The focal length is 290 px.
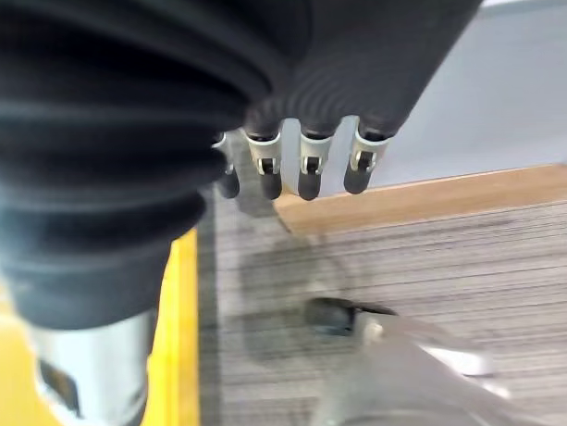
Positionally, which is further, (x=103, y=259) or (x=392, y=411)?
(x=392, y=411)

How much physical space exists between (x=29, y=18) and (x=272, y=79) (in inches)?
1.81

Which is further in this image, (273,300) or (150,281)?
(273,300)

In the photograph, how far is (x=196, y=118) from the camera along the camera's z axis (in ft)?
0.205

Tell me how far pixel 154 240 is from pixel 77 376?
1.88 inches

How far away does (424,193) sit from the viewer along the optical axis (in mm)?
465

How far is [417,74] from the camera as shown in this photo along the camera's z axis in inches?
3.12

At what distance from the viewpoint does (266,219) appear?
606 mm

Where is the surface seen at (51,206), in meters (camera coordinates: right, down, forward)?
(-0.043, -0.001, 0.053)

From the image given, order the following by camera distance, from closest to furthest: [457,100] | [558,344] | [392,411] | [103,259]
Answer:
1. [103,259]
2. [392,411]
3. [457,100]
4. [558,344]

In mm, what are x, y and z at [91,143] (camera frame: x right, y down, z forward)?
(-34, -12, 51)

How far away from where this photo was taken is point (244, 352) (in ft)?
1.849

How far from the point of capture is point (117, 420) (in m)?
0.094

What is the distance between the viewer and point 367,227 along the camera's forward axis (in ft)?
1.849

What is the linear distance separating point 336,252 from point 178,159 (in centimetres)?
52.5

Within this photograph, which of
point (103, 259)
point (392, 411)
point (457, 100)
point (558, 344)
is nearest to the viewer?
point (103, 259)

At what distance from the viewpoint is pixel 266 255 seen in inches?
23.33

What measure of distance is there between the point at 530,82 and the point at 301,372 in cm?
52.4

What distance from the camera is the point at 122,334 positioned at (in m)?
0.076

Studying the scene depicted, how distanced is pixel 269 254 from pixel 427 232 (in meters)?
0.299

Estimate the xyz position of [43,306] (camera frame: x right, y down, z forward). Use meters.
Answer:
(-0.054, 0.021, 0.063)

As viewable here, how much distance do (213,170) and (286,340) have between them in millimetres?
545

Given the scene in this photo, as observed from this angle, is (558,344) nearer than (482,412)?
No
